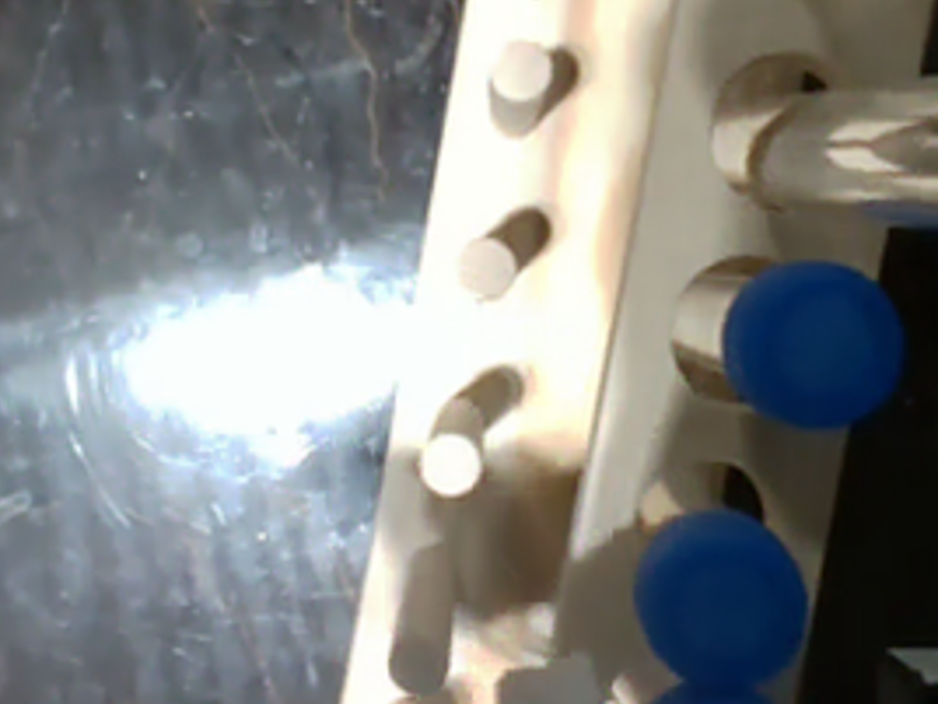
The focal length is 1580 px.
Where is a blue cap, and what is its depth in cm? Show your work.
Position in the image: (813, 330)
Endpoints: (722, 346), (901, 346)
Apparent size = 901 - 722 = 179 px
True size: about 2.1 cm
Depth = focal length * true size / apparent size = 1580 * 2.1 / 179 = 18.5 cm
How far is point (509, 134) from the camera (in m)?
0.284
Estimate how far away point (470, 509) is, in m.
0.292
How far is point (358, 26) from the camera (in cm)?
30.1
